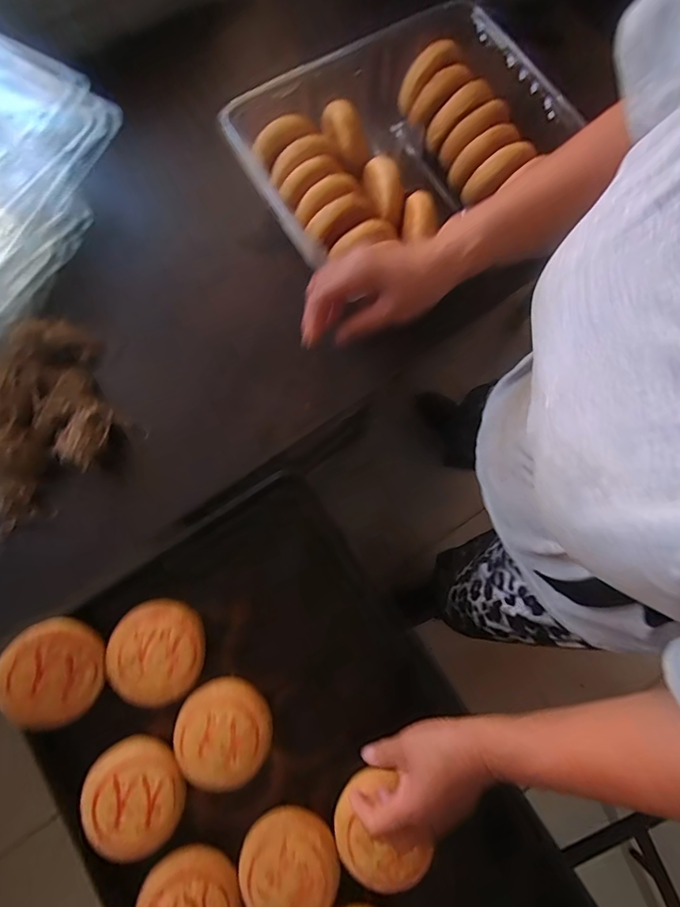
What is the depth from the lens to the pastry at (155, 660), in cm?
49.1
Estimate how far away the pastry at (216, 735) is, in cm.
47.2
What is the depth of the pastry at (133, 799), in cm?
45.6
